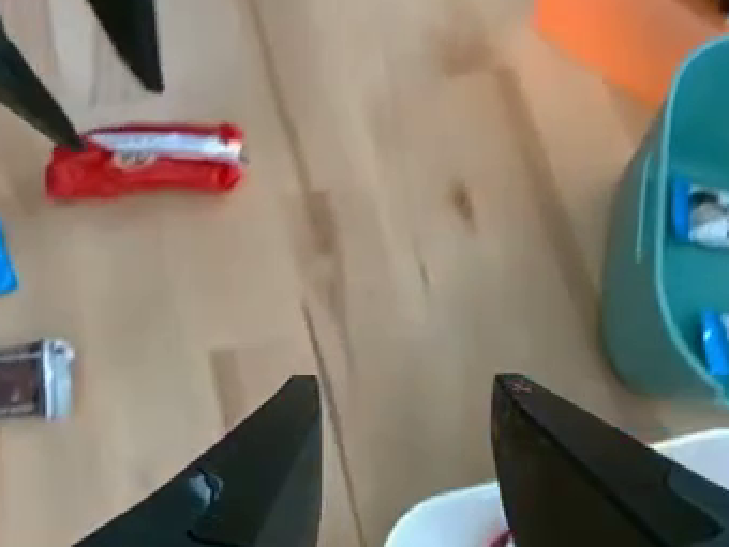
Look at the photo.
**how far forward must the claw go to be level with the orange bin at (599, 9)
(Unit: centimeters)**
25.2 cm.

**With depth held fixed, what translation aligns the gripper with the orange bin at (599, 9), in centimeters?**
10.1 cm right and 6.6 cm up.

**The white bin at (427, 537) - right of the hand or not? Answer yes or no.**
Yes.

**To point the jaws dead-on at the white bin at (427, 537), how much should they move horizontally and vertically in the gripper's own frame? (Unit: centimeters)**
1.7 cm right and 13.1 cm down.

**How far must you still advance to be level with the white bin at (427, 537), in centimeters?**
12.8 cm.

